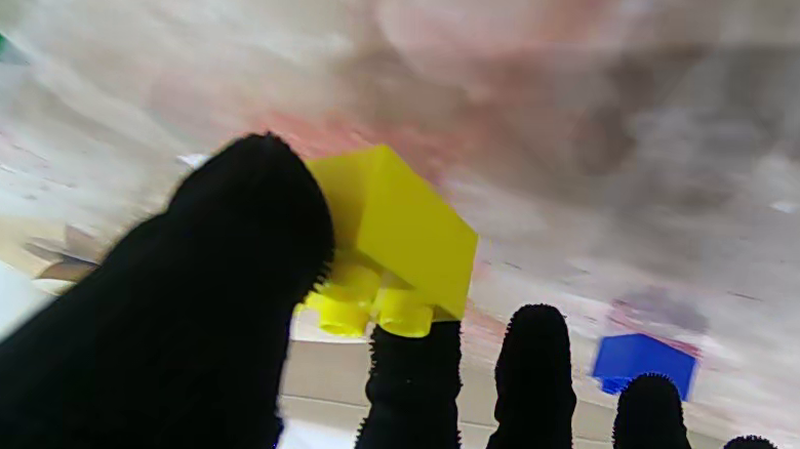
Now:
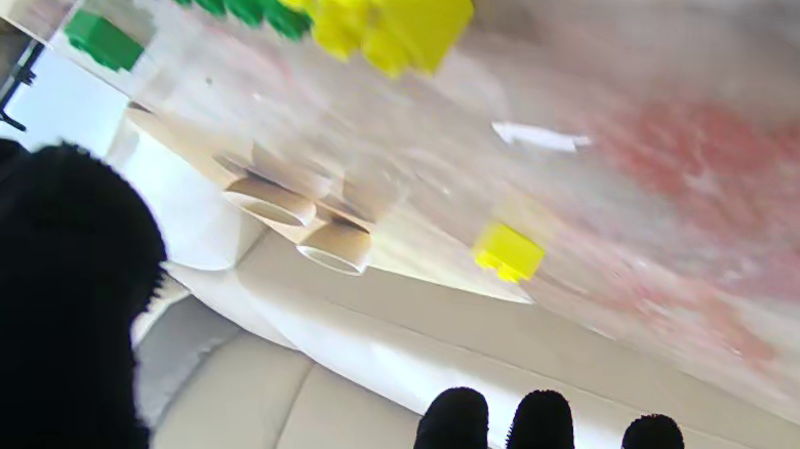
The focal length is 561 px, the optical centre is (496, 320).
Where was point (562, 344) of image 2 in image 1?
hidden
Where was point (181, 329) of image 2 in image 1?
out of view
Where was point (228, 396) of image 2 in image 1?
out of view
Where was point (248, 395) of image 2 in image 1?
out of view
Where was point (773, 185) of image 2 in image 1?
hidden
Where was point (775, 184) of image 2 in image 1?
hidden
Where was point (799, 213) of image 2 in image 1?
hidden
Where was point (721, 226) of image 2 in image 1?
hidden
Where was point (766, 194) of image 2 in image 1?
hidden
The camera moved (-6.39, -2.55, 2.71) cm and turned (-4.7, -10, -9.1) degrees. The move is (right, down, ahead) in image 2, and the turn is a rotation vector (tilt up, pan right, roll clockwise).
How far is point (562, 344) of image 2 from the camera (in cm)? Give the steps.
In image 1: hidden, so can't triangulate
Estimated depth ≈ 50.9 cm
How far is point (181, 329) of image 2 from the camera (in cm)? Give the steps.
In image 1: out of view, so can't triangulate
Estimated depth ≈ 71.8 cm
